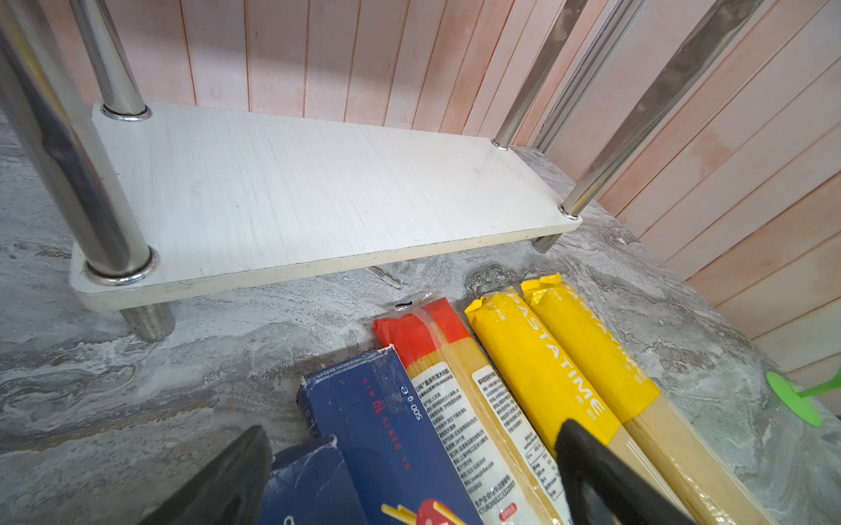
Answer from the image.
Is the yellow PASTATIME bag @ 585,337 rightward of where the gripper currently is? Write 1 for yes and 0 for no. 1
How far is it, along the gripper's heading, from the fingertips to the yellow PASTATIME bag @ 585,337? 0.195 meters
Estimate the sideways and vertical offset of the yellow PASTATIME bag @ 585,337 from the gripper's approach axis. right: 0.194 meters, then down: 0.120 meters
